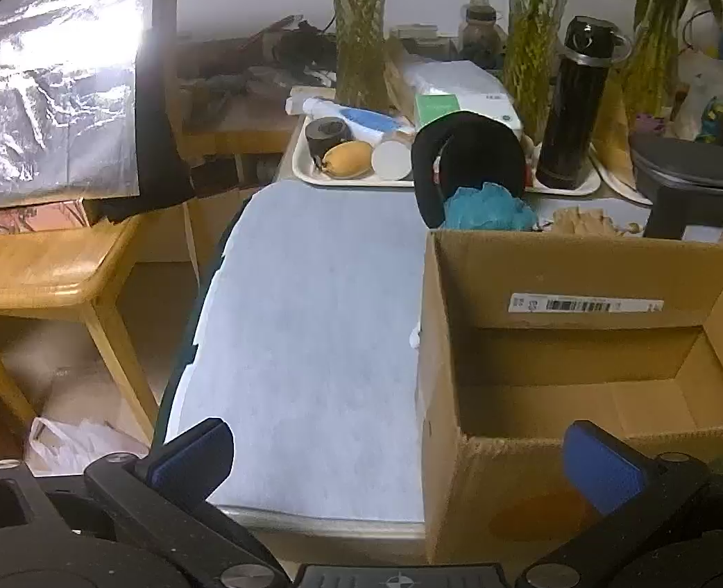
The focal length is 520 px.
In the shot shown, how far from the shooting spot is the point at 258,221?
0.615m

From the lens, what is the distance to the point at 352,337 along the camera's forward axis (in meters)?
0.475

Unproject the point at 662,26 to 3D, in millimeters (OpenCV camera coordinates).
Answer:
(465, -430, 628)

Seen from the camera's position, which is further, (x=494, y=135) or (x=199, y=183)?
(x=199, y=183)

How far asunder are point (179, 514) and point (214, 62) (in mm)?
1271

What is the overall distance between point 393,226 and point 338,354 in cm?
19.4

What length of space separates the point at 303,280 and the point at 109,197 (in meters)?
0.324

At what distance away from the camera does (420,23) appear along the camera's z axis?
1.108 m

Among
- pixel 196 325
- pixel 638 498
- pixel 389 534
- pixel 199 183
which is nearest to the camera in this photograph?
pixel 638 498

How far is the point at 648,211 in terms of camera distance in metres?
0.629

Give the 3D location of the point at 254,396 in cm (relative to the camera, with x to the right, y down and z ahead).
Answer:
(-9.4, 8.8, 43.5)

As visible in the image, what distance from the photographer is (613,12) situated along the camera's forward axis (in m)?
1.000

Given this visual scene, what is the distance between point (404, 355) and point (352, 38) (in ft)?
1.609

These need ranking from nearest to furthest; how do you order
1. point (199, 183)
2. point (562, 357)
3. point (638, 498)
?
point (638, 498) → point (562, 357) → point (199, 183)

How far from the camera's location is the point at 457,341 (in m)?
0.381

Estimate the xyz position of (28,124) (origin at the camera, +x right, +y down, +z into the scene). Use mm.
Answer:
(-474, -238, 585)

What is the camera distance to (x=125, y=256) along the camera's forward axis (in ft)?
2.131

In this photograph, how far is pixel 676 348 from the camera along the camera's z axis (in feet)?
1.266

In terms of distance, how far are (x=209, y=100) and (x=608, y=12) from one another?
3.147 ft

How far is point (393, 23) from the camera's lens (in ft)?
3.684

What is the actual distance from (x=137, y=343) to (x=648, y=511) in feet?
3.787

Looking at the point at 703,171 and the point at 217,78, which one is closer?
the point at 703,171

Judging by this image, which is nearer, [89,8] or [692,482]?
[692,482]
